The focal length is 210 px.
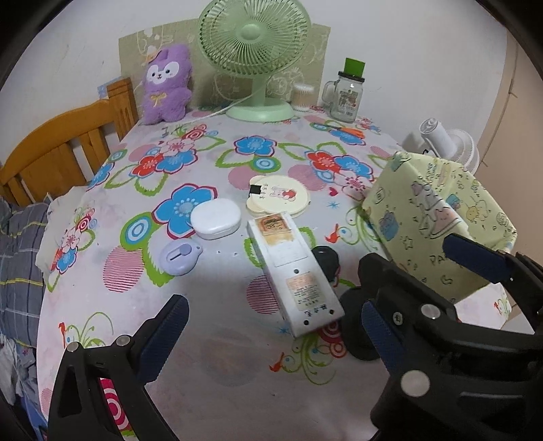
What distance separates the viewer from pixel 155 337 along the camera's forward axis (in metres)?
0.07

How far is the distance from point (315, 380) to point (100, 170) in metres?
0.46

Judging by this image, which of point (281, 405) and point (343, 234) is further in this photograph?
point (343, 234)

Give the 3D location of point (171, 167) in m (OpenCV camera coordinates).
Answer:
(-0.163, -0.111, 0.290)

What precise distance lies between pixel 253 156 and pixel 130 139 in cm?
31.9

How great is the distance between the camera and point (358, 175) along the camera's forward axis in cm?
31.4

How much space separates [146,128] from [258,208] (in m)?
0.42

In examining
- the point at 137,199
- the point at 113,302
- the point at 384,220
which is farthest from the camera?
the point at 137,199

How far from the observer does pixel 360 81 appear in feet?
1.27

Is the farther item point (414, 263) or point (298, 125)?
point (298, 125)

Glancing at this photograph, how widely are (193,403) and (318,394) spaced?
98 mm

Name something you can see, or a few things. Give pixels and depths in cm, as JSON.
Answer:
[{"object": "lilac oval gadget", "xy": [180, 256], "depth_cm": 18.5}, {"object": "floral-cloth table", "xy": [238, 390], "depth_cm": 12.6}, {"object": "white oval case", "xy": [216, 219], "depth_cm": 20.8}]

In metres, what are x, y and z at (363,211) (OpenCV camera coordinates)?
(0.119, -0.034, 0.260)

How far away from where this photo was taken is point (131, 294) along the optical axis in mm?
163

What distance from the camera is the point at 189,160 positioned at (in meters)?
0.30

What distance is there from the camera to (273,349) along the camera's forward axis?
0.491 feet

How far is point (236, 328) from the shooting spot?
0.16m

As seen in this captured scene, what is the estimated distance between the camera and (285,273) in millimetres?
172
